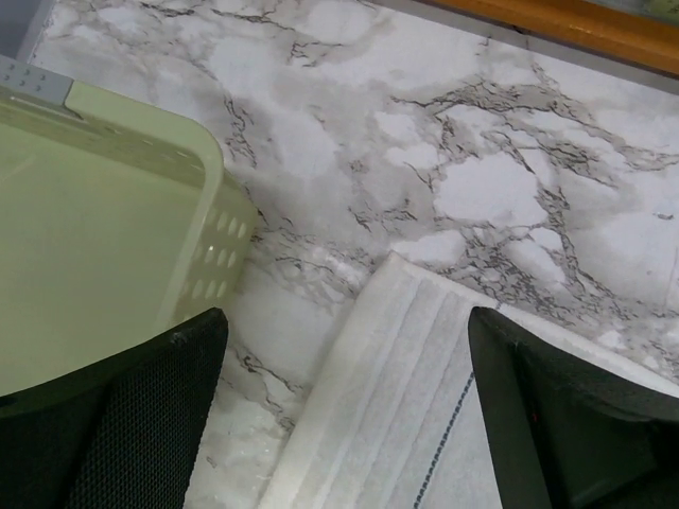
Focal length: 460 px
Prompt: Estimate the true distance between the point at (x=103, y=74) and the point at (x=231, y=257). Measure in cm. A rough figure will do.
Response: approx. 14 cm

Prompt: depth from camera for the point at (x=516, y=375)
Measure in cm. A rough figure will do.
Response: approx. 10 cm

Prompt: Does the point at (x=519, y=432) appear closer to the camera than the point at (x=416, y=200) in this picture? (Y/N)
Response: Y

Prompt: For the point at (x=23, y=448) and the point at (x=103, y=74), which is farther from the camera?
Response: the point at (x=103, y=74)

Prompt: Quick sanity check: the point at (x=649, y=28) more than 10 cm out from the camera? (Y/N)
Response: Y

Prompt: Does the point at (x=231, y=257) sit beyond the 11 cm mark from the camera? (Y/N)
Response: Y

